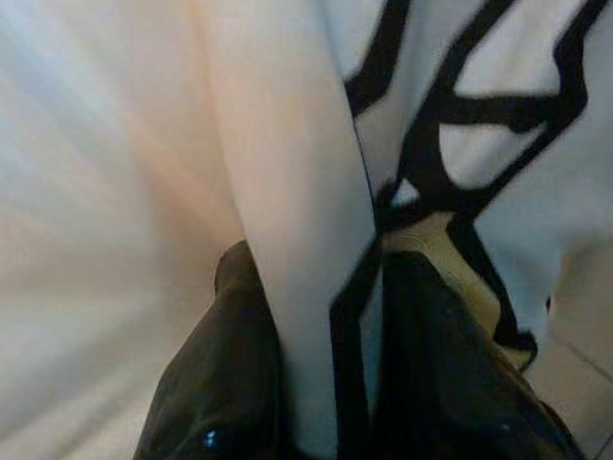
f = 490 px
**Distance, the surface at 405,73 to the surface at 382,48 in mm? Answer in JSON.**
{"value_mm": 7}

**Can you estimate how far the surface at 344,20 is from the surface at 207,230 in mm? Answer in JSON.**
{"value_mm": 44}

**Quick one: depth of the surface at 553,207 in mm? Answer in JSON.**
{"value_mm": 103}

**Distance of the surface at 349,98 from the lens in mm? Answer in JSON.**
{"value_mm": 74}

**So how far away from us is the surface at 207,230 in this picture in mm? Answer in JSON.**
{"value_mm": 91}

**How far does the camera sit from the surface at 405,73 in mm? Answer in JSON.**
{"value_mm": 82}

**depth from camera for the surface at 382,48
(in mm) Answer in JSON.**
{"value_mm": 77}

**Say the depth of the surface at 201,221. (in mm) Answer in JSON.**
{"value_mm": 91}

